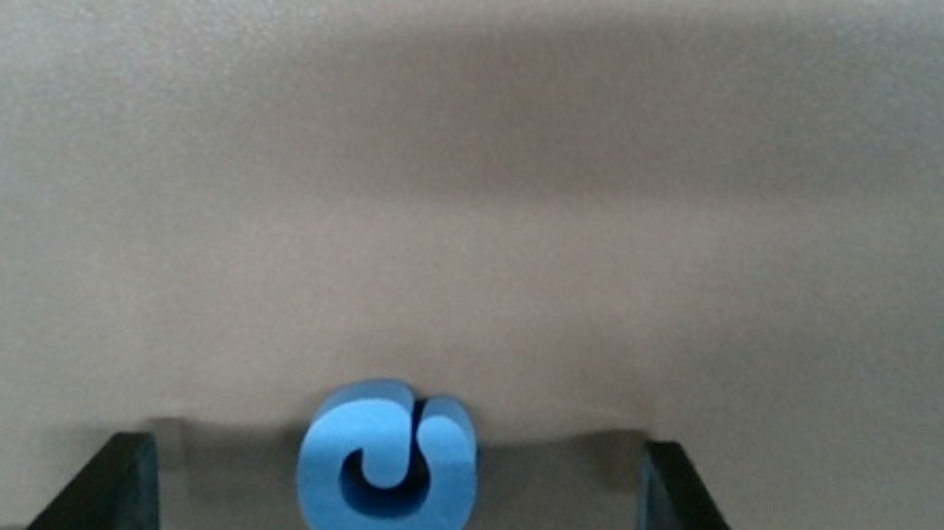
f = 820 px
| distance from camera to the blue letter at column 385, row 471 | 5.6 in |
| in-plane offset from the tool axis to the blue letter at column 385, row 471 | 0.0 in to the left, then 0.5 in up |
